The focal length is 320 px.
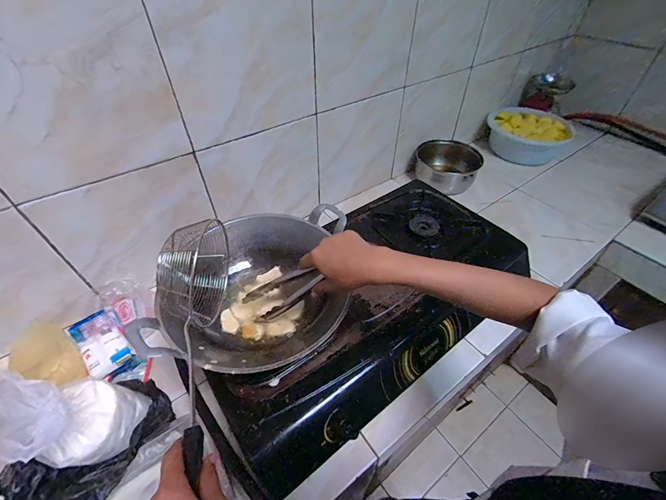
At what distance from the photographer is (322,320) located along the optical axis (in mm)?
524

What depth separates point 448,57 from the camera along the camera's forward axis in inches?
44.37

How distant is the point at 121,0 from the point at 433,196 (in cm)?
70.4

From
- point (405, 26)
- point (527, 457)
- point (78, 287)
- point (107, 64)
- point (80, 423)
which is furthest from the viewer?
point (527, 457)

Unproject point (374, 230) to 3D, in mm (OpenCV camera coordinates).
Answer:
(100, -46, 766)

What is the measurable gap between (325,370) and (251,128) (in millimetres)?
501

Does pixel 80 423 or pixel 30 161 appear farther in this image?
pixel 30 161

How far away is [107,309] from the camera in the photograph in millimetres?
699

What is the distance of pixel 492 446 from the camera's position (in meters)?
1.228

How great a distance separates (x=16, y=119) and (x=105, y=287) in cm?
36.3

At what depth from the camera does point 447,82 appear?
1.059m

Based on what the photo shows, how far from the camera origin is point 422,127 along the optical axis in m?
1.301

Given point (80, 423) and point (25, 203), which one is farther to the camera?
point (25, 203)

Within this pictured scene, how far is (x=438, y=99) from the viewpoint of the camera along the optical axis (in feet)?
3.775

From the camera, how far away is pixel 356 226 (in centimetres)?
77.5

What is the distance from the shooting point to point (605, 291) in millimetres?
973

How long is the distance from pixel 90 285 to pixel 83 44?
0.460 meters

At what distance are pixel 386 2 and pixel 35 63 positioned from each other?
2.155 ft

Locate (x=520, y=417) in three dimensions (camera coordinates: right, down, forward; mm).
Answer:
(769, 685, 1296)

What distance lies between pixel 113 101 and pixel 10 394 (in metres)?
0.437

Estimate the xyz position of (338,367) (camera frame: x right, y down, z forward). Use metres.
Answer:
(0.009, 0.198, 0.532)

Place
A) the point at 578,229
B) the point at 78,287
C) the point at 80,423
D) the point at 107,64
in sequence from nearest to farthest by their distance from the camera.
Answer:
the point at 80,423, the point at 107,64, the point at 78,287, the point at 578,229

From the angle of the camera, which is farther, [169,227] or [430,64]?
[430,64]
